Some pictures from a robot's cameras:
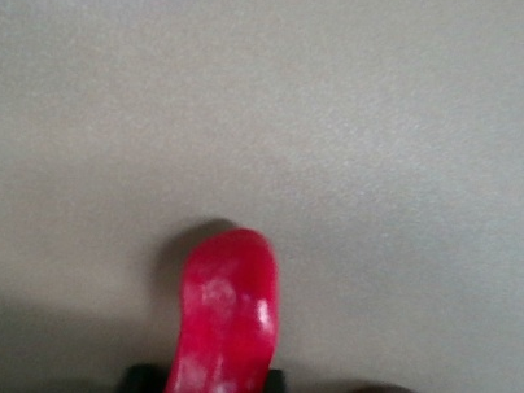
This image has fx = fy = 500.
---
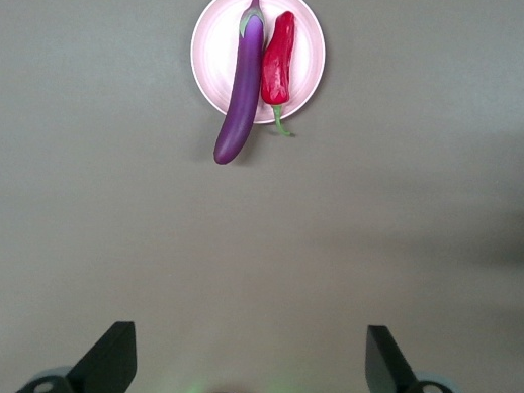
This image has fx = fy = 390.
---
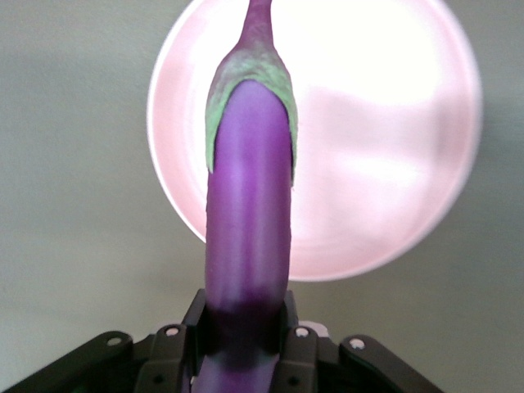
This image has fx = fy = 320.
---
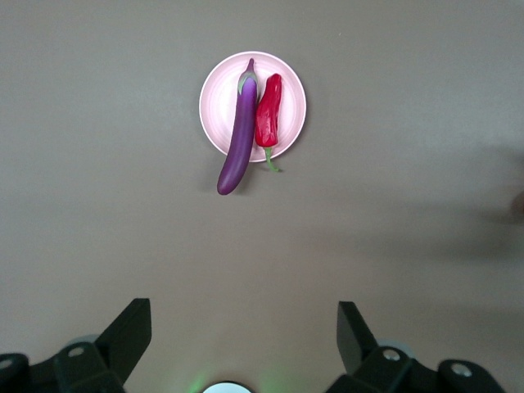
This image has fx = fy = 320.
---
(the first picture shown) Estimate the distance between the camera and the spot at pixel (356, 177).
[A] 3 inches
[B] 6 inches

B

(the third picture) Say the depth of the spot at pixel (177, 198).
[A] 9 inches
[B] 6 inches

A

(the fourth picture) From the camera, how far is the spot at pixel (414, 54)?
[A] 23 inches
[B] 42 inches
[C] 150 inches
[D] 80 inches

A

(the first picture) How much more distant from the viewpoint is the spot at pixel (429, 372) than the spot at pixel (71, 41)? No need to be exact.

2 inches

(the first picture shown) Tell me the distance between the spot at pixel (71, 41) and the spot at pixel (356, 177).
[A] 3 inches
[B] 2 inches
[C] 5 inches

A

